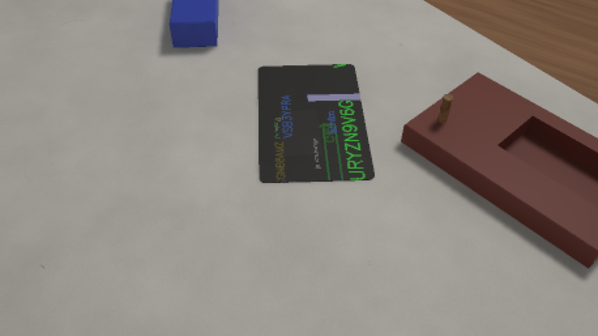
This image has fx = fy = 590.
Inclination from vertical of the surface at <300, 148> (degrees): 90°
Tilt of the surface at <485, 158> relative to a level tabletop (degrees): 0°
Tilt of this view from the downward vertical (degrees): 42°
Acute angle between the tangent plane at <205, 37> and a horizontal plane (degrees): 90°
